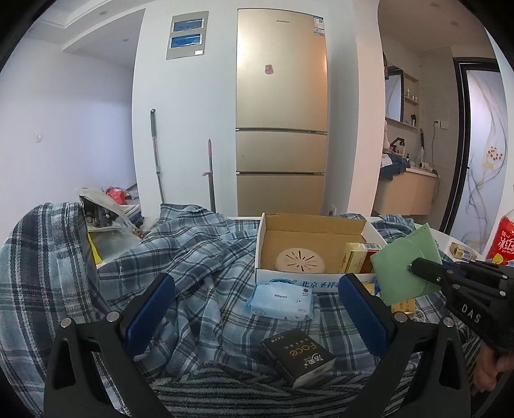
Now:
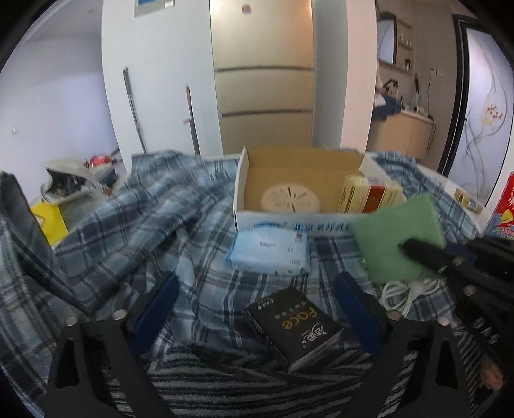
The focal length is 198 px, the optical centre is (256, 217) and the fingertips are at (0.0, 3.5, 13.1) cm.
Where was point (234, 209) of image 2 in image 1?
[255, 267]
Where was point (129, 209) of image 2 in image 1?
[162, 253]
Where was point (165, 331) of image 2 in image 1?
[194, 354]
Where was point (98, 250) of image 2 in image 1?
[132, 283]
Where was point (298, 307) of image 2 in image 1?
[302, 341]
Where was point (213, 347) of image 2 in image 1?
[234, 368]
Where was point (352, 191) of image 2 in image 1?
[351, 255]
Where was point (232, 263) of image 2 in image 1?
[250, 309]
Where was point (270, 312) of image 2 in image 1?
[281, 344]
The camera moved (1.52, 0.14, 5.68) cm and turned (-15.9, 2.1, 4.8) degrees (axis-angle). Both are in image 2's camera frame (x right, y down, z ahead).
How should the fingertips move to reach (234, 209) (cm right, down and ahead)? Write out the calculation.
Same point in image 1: (255, 267)
Lens distortion: small
Without the rotation = (255, 267) rotated by (15.9, -2.1, -4.8) degrees = (250, 211)
Parallax in x = 250 - 234 = 16 px
Pixels from centre = 250 - 256 = -6 px
Depth = (focal length * move right - pixels from centre * move ahead) / parallax = (198 * 1.52 - (-6) * 5.68) / 16 = (300.96 - (-34.08)) / 16 = 335.04 / 16 = 20.9 cm
Right of the camera = (x - centre x) * depth / focal length = (234 - 256) * 20.9 / 198 = -2.3 cm
Down from the camera = (y - centre y) * depth / focal length = (209 - 217) * 20.9 / 198 = -0.8 cm
Offset = (right, down, depth) - fingertips = (-2.3, -0.8, 20.9) - (0.0, 3.5, 13.1) = (-2.3, -4.3, 7.8) cm
Would closing now pinch that exact spot? no
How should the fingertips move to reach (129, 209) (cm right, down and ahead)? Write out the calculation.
Same point in image 1: (162, 253)
Lens distortion: too large to triangulate
Estimated depth ~ 23.3 cm
Right of the camera ~ -17.6 cm
Down from the camera ~ -1.0 cm
Offset = (right, down, depth) - fingertips = (-17.6, -1.0, 23.3) - (0.0, 3.5, 13.1) = (-17.6, -4.5, 10.2) cm
Would closing now pinch that exact spot? no
